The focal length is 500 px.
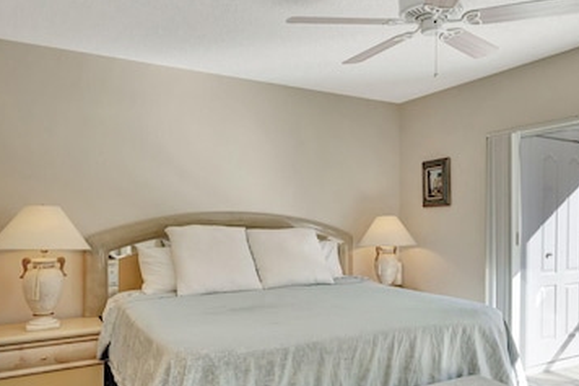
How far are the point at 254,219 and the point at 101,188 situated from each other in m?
1.20

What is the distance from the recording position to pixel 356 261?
4951 mm

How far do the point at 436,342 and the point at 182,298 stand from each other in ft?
5.50

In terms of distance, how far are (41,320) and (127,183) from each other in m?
1.13

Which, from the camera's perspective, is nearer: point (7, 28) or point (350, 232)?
point (7, 28)

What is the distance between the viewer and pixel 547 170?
3.80 m

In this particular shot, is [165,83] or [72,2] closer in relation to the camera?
[72,2]

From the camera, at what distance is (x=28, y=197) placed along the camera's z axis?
382cm

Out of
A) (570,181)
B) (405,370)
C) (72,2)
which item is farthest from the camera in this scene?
(570,181)

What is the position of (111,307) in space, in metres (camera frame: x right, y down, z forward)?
(-1.12, 0.74, 3.48)

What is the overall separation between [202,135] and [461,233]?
239 cm

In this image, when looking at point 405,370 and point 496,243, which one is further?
point 496,243

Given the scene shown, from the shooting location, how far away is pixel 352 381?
2.35m

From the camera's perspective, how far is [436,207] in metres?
4.65

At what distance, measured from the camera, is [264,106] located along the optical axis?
15.1ft

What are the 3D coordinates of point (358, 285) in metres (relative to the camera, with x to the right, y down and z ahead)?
(0.55, 0.72, 3.85)

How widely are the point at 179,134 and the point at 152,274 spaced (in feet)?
3.90

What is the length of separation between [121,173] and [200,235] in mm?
821

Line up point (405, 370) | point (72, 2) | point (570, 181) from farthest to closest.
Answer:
point (570, 181) > point (72, 2) > point (405, 370)

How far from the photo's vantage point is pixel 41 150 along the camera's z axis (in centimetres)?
387

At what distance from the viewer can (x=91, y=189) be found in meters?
4.00

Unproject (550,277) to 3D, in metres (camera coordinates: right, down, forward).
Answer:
(2.12, 0.69, 3.79)

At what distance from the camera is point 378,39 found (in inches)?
130
